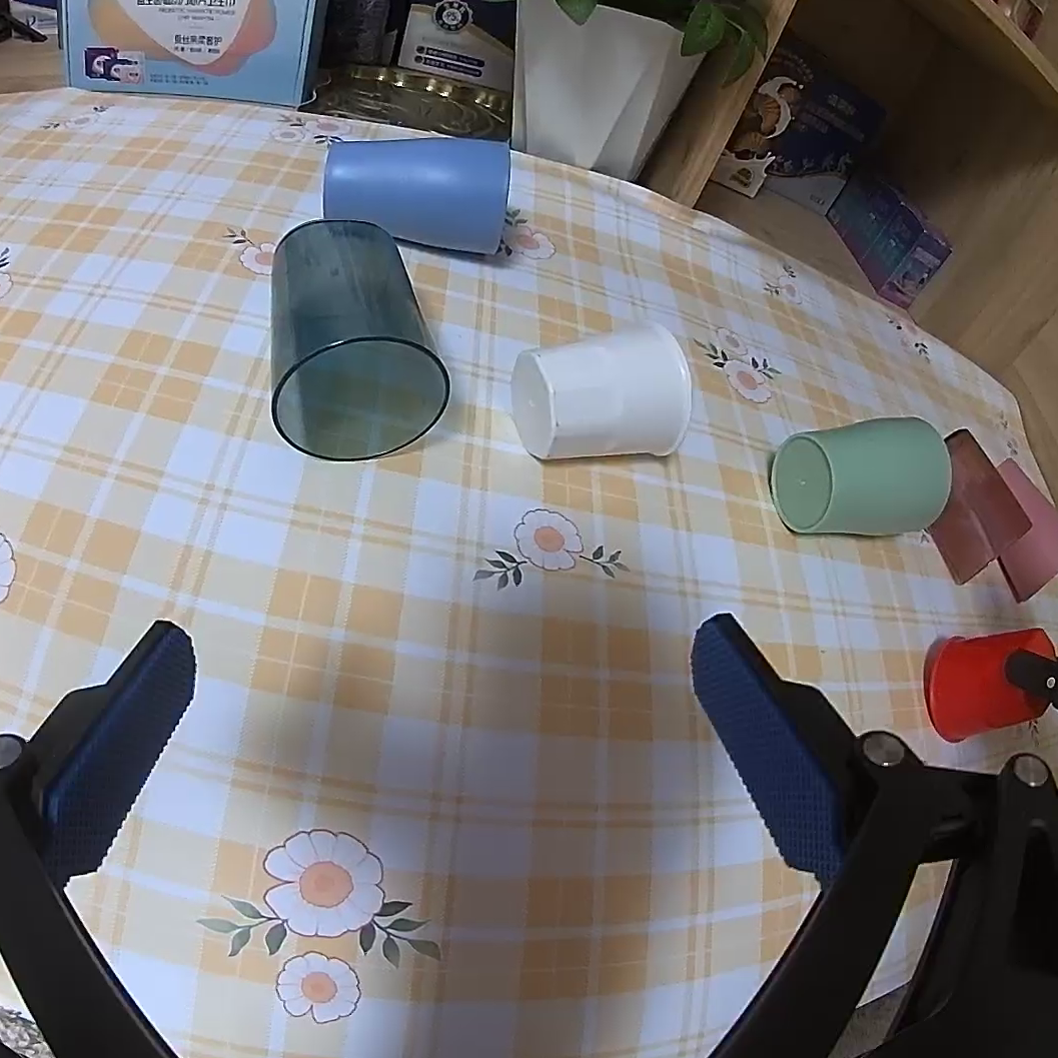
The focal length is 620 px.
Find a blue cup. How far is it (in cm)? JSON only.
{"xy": [440, 193], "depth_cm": 33.0}
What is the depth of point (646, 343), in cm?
26.6
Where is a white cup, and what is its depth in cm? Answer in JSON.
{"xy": [619, 391], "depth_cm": 25.9}
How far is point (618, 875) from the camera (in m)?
0.18
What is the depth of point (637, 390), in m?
0.26
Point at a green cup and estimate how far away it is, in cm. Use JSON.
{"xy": [869, 477], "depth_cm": 26.9}
